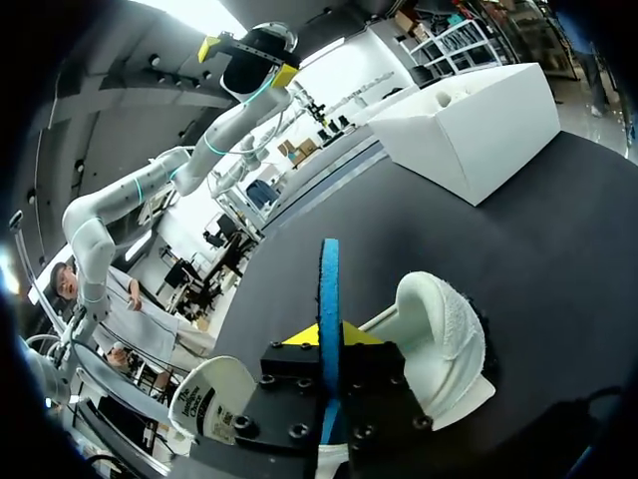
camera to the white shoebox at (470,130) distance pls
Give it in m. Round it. About 0.18 m.
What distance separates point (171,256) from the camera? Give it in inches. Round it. It's roughly 181 in from the lens.
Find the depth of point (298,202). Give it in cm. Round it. I'd say 109 cm.
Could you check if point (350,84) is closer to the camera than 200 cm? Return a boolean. False
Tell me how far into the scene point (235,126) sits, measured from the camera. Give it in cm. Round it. Depth: 42 cm.
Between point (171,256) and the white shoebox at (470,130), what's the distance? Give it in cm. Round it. 648 cm
